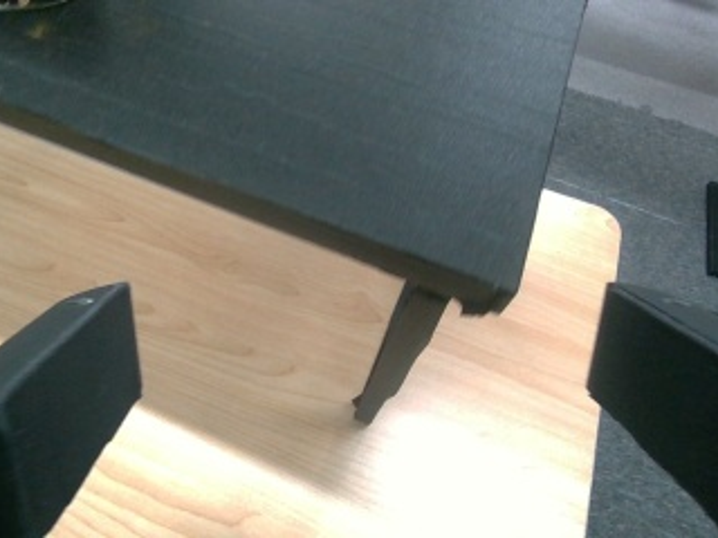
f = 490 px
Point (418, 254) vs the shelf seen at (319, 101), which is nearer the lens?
Point (418, 254)
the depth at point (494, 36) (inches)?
Roughly 7.9in
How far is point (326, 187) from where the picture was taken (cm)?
Roughly 15.4cm
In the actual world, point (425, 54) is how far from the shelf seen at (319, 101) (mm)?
Roughly 50mm
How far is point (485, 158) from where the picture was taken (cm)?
Roughly 16.7cm
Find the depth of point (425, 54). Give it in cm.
Roughly 19.3cm
